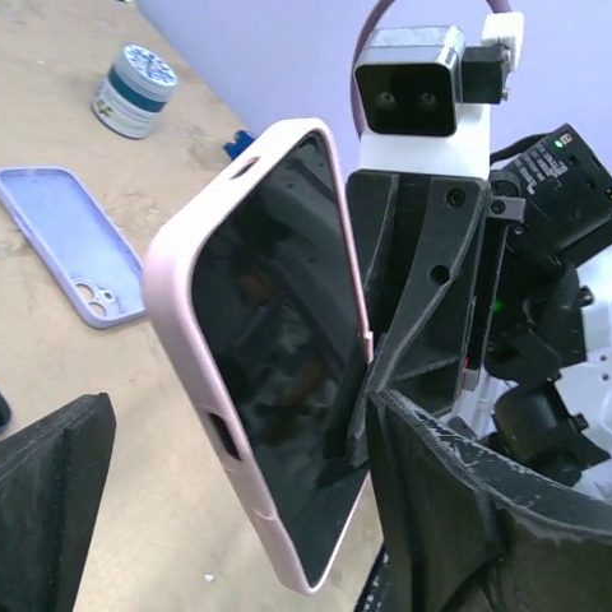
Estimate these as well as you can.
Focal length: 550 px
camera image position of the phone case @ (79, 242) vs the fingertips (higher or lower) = higher
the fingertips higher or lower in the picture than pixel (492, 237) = lower
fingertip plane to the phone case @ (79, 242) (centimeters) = 24.8
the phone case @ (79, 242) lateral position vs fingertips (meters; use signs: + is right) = -0.141
